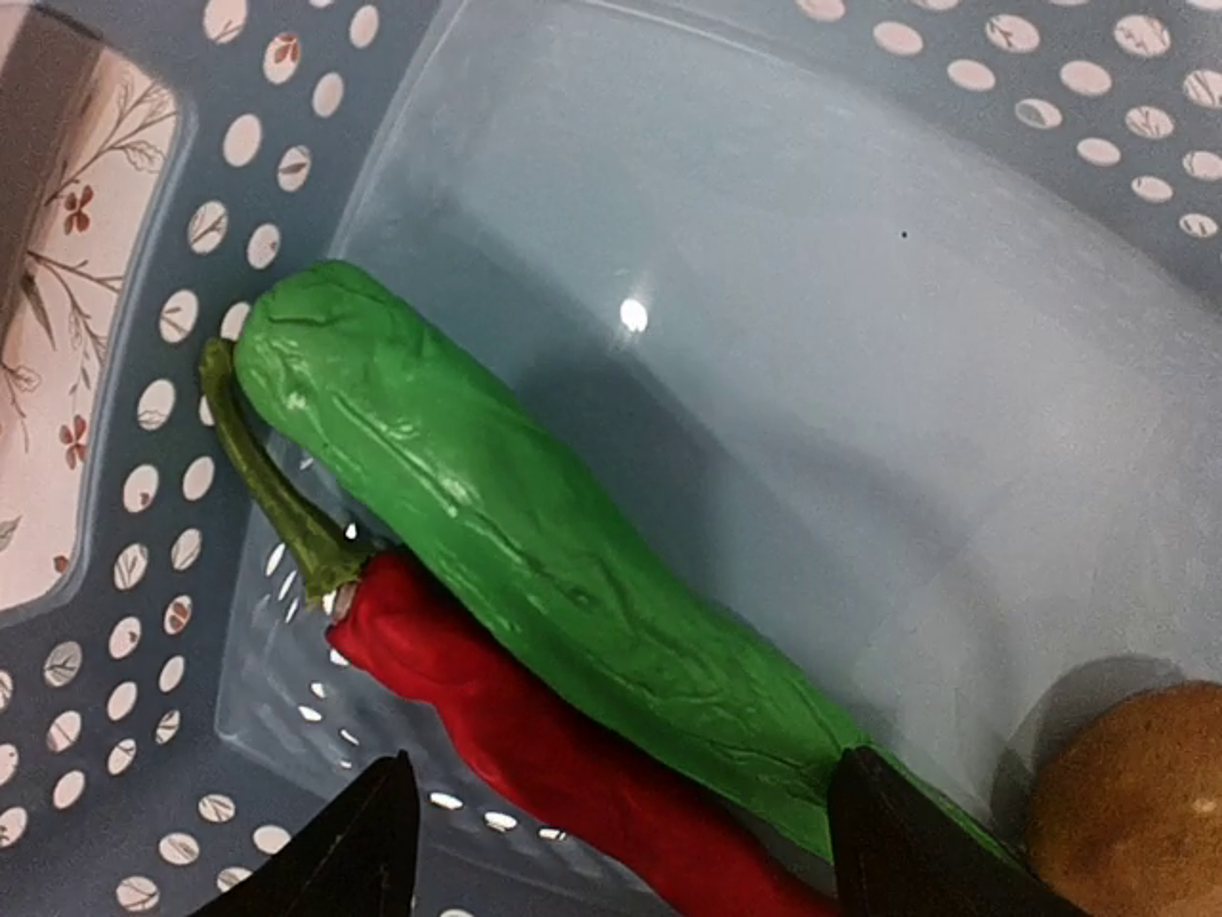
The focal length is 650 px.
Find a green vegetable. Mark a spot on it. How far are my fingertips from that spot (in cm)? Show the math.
Where the fingertips would meet: pixel (621, 788), depth ~ 9.3 cm
Green vegetable: pixel (422, 434), depth ~ 8.8 cm
Ahead = object depth - fingertip depth = 8.8 - 9.3 = -0.5 cm
Right of the fingertips ~ -2.8 cm
Down from the fingertips ~ -5.5 cm
Total distance = sqrt(ahead**2 + right**2 + down**2) = sqrt((-0.5)**2 + (-2.8)**2 + (-5.5)**2) = 6.2 cm
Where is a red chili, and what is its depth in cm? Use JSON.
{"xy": [541, 753], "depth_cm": 10.7}
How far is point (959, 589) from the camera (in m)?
0.12
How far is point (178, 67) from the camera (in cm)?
6.2
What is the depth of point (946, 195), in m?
0.11
